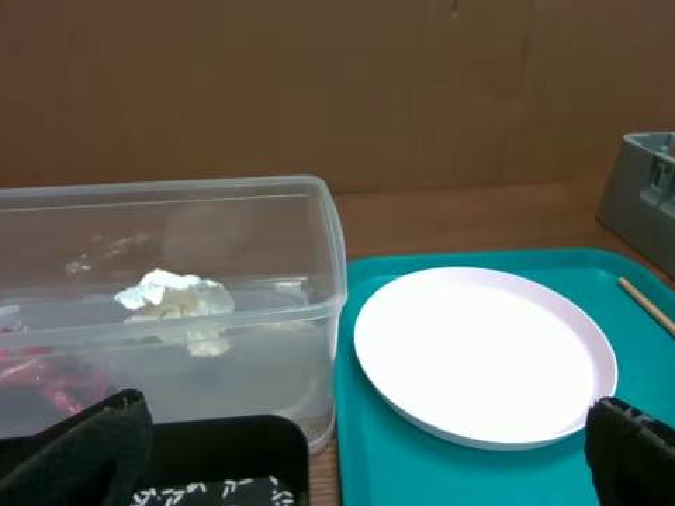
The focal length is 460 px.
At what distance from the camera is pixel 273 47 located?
0.528 m

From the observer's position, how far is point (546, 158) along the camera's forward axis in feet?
2.060

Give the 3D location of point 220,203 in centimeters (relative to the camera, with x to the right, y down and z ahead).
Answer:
(-9.6, -4.1, 38.5)

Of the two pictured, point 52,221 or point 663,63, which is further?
point 663,63

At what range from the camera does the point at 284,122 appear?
0.571m

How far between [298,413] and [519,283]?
22.0cm

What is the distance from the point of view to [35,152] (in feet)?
1.859

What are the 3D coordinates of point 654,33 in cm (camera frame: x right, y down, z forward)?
(41.1, -28.6, 55.9)

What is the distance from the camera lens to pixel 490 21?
534 mm

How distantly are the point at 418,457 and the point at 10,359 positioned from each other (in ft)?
0.722

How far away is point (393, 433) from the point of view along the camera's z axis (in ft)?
0.935

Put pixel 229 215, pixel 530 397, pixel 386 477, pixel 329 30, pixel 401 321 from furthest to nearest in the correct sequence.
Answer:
pixel 329 30 > pixel 229 215 > pixel 401 321 > pixel 530 397 > pixel 386 477

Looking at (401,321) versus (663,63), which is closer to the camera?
(401,321)

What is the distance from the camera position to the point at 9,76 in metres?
0.525

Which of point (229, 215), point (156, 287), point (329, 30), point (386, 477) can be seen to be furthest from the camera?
point (329, 30)

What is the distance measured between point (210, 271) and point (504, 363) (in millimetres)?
263

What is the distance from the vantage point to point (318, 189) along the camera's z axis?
0.369m

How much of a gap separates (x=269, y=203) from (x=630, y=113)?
540mm

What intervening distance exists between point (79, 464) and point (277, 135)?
0.536 meters

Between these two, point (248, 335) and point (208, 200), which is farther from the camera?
point (208, 200)

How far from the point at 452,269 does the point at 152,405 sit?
0.260m

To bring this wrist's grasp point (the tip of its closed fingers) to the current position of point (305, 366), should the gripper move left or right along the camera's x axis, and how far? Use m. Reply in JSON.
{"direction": "left", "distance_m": 0.024}

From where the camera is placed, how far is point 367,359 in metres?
0.319

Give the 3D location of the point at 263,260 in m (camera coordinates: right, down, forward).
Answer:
(-0.066, 0.007, 0.418)

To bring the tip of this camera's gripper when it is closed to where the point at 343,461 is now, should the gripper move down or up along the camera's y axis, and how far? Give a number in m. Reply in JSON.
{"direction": "down", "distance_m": 0.083}

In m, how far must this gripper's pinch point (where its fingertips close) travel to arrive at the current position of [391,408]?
0.220

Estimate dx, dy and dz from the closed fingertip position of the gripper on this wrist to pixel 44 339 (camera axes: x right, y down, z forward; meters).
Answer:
(-0.143, 0.007, 0.128)
